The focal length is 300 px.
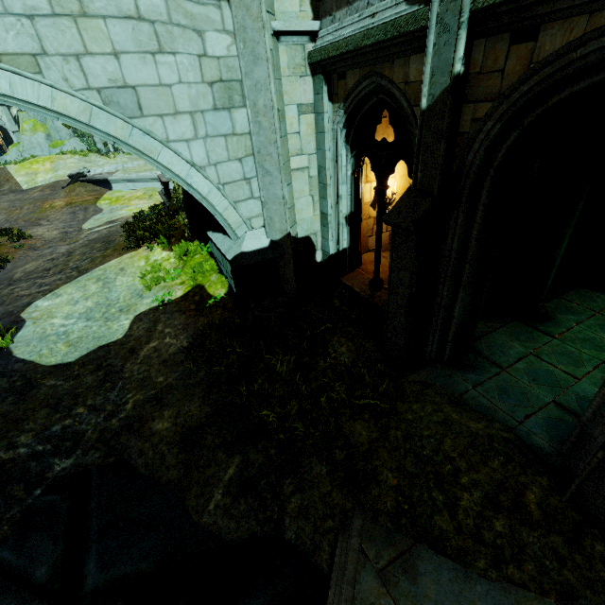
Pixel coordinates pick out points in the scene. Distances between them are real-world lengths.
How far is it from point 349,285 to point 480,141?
404 cm

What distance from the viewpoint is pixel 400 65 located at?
4320 mm

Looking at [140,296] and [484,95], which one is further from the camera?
[140,296]

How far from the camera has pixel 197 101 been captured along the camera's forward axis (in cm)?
547

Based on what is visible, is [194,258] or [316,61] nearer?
[316,61]

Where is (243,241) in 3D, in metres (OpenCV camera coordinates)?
(-1.32, -1.37, 6.78)

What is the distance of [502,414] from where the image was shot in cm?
483

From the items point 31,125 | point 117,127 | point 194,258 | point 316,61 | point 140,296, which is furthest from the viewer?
point 31,125

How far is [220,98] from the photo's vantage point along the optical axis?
5617 millimetres

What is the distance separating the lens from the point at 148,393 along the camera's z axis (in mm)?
6258

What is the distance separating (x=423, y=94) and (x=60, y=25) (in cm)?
519

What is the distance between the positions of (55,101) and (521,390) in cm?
882

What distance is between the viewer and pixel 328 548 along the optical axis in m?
3.89

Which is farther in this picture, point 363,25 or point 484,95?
point 363,25

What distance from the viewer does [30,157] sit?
96.8ft

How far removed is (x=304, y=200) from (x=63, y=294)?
27.3ft

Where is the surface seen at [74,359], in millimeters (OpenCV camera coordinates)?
(-5454, 1366, 7227)

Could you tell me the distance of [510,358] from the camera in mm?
5738

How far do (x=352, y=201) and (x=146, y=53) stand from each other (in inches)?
177

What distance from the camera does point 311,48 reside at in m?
5.71

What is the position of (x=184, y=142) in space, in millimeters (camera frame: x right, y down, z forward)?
(-2207, -3004, 5672)

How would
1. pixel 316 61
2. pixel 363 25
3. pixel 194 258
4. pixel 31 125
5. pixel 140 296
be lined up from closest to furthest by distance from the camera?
pixel 363 25, pixel 316 61, pixel 140 296, pixel 194 258, pixel 31 125

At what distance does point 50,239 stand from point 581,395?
20417 mm
